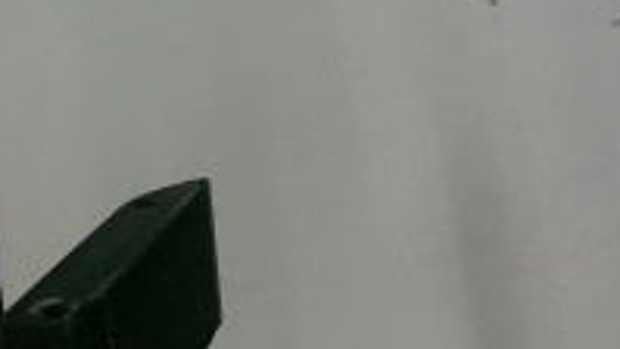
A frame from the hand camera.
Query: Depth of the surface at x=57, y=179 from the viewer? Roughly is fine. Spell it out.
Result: twenty-five centimetres
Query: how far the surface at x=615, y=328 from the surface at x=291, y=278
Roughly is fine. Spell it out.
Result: ten centimetres
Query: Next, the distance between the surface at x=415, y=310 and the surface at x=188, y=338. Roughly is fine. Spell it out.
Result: thirteen centimetres
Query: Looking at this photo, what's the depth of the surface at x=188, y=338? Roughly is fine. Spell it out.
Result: nine centimetres
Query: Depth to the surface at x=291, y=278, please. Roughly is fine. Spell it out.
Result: twenty-two centimetres
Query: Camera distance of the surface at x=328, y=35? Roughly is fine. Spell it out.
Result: twenty-three centimetres
